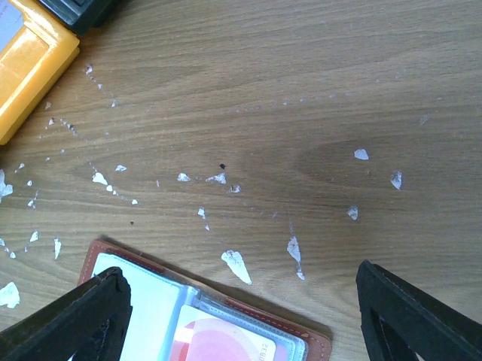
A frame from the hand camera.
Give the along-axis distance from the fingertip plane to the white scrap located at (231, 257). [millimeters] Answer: Around 61 mm
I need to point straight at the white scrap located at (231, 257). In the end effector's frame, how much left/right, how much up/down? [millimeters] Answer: 7 mm left / 42 mm down
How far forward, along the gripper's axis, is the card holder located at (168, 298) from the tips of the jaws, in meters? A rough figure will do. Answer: Around 0.05 m
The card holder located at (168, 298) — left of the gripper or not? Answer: Yes
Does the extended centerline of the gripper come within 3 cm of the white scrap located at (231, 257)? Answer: No
